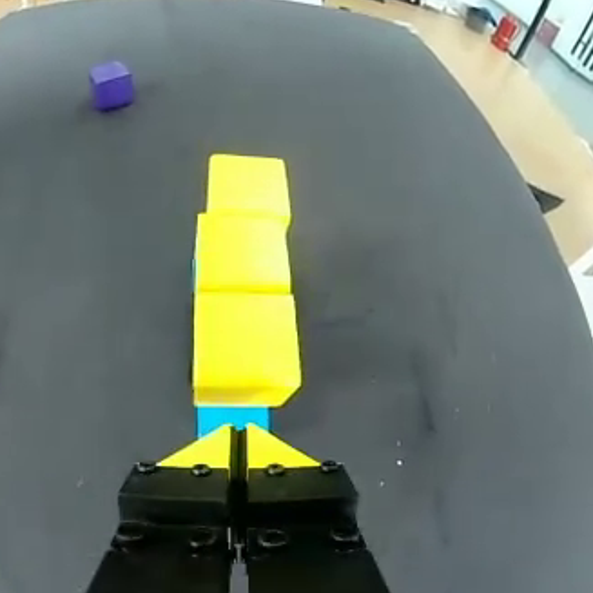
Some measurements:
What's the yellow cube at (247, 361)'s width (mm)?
about 30 millimeters
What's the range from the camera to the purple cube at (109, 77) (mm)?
about 264 millimeters
